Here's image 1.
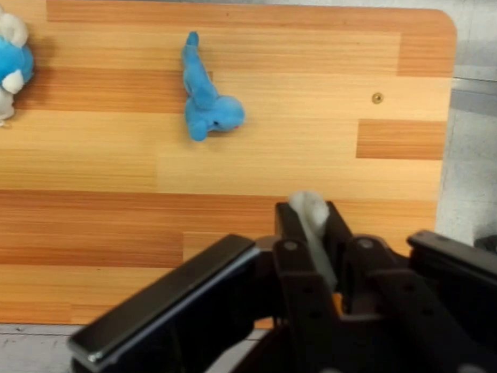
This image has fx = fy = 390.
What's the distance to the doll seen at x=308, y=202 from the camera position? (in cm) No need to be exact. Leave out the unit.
16

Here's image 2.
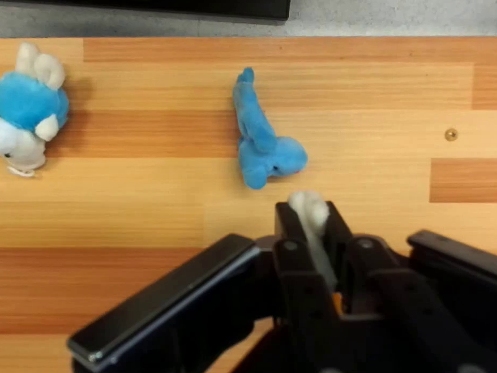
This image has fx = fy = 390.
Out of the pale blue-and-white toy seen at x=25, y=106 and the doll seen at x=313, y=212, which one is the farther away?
pale blue-and-white toy

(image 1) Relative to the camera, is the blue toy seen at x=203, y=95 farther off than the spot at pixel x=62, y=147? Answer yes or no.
no

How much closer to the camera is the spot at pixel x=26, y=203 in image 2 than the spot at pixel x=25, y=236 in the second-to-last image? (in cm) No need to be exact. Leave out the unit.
4

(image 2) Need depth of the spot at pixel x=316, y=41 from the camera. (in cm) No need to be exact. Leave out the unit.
26

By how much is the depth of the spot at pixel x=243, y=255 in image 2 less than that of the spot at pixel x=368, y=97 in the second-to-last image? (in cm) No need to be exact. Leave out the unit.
18

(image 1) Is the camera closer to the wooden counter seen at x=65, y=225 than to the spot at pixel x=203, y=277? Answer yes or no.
no

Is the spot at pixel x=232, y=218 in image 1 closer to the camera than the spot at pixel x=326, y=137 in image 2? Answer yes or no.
no

